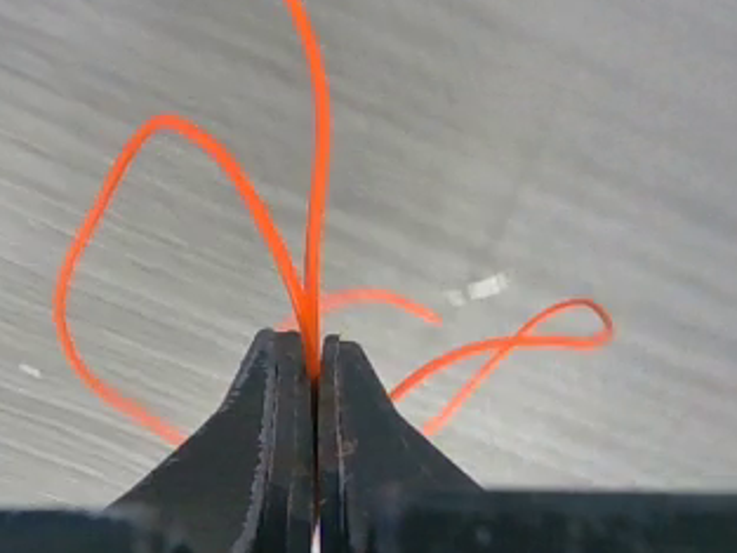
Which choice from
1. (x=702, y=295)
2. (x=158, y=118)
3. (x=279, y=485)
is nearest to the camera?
(x=279, y=485)

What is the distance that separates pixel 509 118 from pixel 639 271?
0.239ft

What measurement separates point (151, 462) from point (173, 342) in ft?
0.147

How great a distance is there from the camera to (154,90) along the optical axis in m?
0.311

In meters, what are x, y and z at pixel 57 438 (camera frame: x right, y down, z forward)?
(-0.111, 0.058, 0.327)

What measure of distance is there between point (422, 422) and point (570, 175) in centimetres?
10.3

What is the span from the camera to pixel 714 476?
351 millimetres

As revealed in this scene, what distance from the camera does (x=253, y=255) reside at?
1.060ft

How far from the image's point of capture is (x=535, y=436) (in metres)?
0.343

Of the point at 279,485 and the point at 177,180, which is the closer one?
the point at 279,485

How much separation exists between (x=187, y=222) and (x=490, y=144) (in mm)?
109

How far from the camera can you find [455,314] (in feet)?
1.091

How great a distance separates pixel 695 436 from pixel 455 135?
144 mm

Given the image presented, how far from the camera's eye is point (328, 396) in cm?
11.6

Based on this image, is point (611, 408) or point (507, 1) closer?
point (507, 1)

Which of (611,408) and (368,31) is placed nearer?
(368,31)

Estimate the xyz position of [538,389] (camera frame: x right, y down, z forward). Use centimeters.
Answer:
(6.1, 4.1, 34.0)

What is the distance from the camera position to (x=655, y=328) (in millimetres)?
340

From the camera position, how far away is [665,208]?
33.3 centimetres

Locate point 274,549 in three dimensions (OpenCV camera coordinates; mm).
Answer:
(-7, 21, 71)

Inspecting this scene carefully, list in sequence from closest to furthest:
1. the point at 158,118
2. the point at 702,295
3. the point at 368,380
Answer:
the point at 368,380
the point at 158,118
the point at 702,295

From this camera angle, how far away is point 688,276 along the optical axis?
1.109 feet

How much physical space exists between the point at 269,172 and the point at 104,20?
0.248ft
